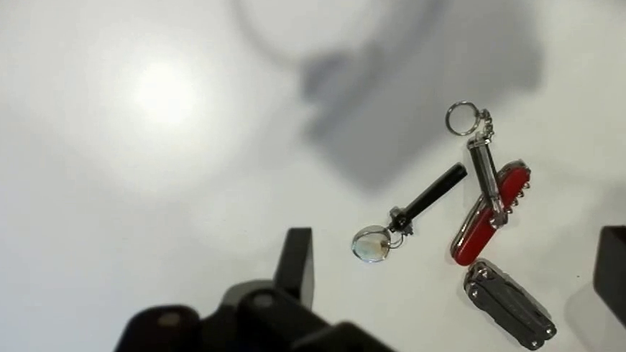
* **the thin black stick @ x=435, y=195 camera distance:** 40.4 centimeters.
* **true distance the thin black stick @ x=435, y=195 to the silver keychain tube @ x=485, y=172:** 4.2 centimeters.
* **camera-to-red pocket knife @ x=476, y=239 distance:** 40.9 centimeters.
* **the silver keychain tube @ x=485, y=172 depth (from camera):** 39.4 centimeters.
* **the point at x=175, y=331-to-point at x=491, y=6 depth gap:** 27.2 centimeters.
* **estimated 3D distance, the point at x=277, y=169 to the point at x=374, y=96:** 8.9 centimeters.
* **Euclidean the point at x=491, y=6–the black folded multitool @ x=509, y=304:** 23.4 centimeters.
